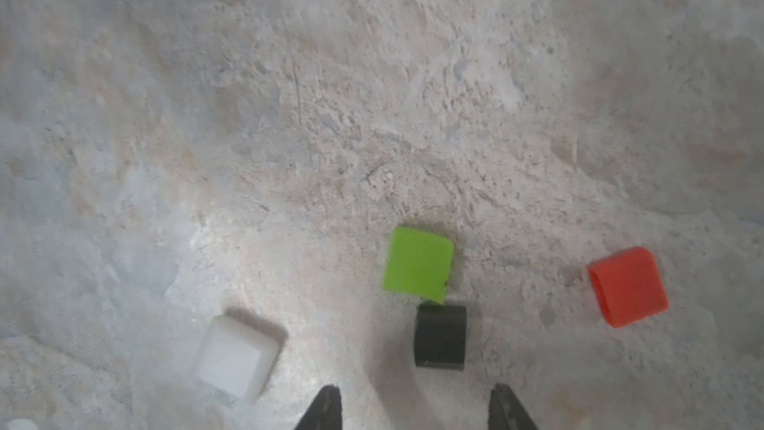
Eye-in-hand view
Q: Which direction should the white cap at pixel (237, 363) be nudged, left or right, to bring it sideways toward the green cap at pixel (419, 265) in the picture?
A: right
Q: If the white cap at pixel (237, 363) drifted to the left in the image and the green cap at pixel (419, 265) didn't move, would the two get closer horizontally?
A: no
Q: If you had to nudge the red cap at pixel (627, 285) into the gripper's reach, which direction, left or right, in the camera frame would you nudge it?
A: left
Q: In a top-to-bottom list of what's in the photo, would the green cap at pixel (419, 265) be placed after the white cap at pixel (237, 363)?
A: no
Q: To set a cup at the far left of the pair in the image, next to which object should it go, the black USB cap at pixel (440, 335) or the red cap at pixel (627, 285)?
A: the black USB cap
